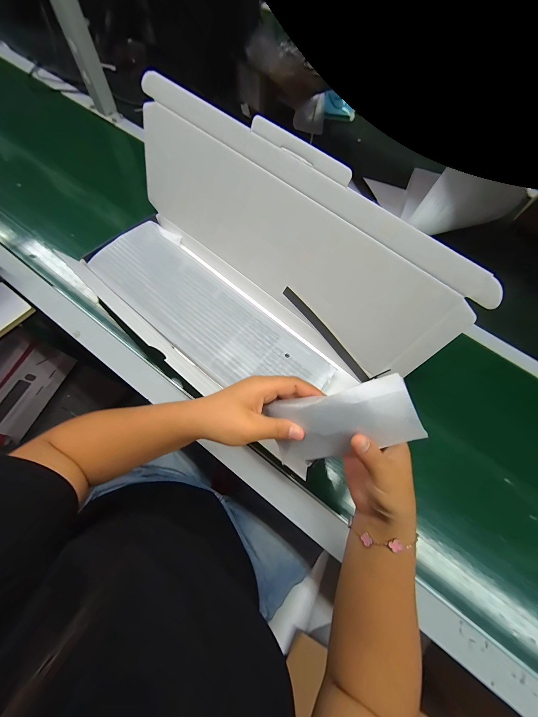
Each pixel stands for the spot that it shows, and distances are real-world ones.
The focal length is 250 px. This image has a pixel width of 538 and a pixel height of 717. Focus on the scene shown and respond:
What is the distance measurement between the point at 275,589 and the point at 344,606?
0.22 metres

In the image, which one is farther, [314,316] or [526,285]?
[526,285]

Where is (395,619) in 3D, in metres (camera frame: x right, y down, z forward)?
(0.120, 0.247, 0.239)

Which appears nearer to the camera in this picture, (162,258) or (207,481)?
(162,258)

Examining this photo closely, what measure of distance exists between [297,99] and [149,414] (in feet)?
2.67

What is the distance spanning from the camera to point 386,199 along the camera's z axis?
0.58 m

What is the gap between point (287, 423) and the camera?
23.6 centimetres

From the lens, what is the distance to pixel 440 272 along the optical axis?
288 millimetres

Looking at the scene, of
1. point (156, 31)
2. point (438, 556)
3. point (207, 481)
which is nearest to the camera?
point (438, 556)

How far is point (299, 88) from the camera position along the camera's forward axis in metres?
0.62

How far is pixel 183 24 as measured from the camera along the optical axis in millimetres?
595

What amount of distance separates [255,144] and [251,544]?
24.36 inches

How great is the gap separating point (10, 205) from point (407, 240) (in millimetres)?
1104

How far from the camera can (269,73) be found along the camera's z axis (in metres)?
0.61

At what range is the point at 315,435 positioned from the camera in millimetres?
234

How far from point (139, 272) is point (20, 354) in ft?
3.26

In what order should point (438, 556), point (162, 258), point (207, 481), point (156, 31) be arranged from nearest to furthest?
1. point (438, 556)
2. point (162, 258)
3. point (207, 481)
4. point (156, 31)

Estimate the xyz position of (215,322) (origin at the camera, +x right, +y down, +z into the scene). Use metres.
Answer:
(-0.092, -0.061, 0.428)

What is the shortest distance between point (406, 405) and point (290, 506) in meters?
0.24

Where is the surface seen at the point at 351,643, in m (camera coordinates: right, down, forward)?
(0.081, 0.279, 0.247)

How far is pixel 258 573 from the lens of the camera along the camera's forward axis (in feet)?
1.38

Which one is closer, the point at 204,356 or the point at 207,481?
the point at 204,356

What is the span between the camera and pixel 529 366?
0.69m
